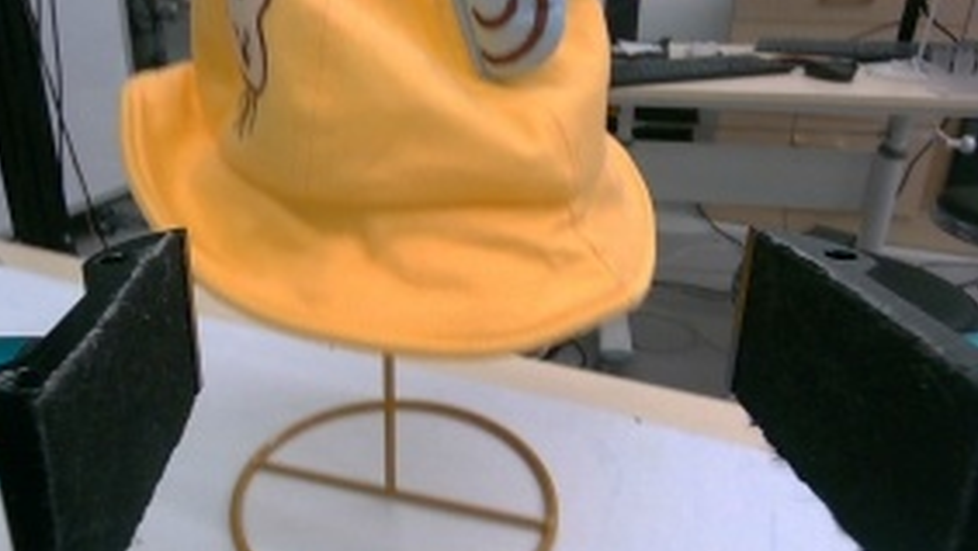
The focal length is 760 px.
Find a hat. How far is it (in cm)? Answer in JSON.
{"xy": [386, 119], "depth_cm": 21.8}
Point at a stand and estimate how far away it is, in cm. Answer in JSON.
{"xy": [393, 514], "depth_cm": 36.3}
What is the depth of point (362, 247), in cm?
22.7
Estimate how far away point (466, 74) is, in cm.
23.5
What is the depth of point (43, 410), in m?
0.065
